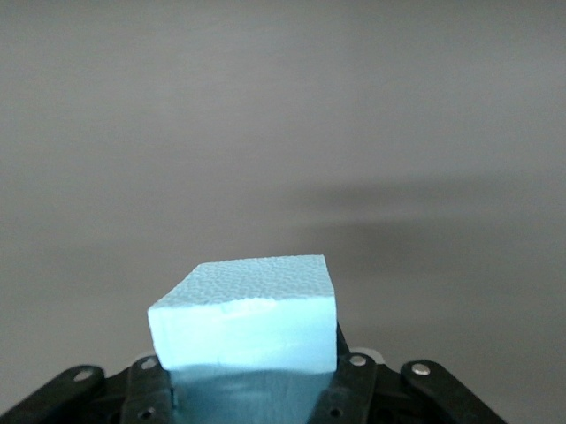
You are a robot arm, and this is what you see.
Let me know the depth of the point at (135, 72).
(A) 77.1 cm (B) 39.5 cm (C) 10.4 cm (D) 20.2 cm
B
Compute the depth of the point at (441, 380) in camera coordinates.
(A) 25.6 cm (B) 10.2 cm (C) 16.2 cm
B
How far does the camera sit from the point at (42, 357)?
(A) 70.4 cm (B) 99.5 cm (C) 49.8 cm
C
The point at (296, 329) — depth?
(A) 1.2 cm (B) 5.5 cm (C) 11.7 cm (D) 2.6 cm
C
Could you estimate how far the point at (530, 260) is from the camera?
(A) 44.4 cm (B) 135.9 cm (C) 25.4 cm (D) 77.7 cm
A
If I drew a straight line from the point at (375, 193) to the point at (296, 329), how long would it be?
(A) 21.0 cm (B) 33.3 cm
B
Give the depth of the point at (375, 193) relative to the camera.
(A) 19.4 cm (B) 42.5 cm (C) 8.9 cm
B
